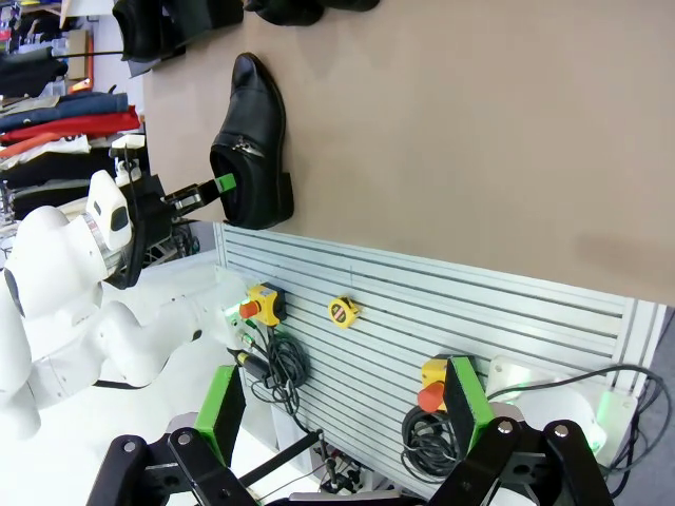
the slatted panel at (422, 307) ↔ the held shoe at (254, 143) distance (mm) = 372
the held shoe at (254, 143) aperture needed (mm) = 103
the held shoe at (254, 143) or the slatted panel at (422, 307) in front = held shoe
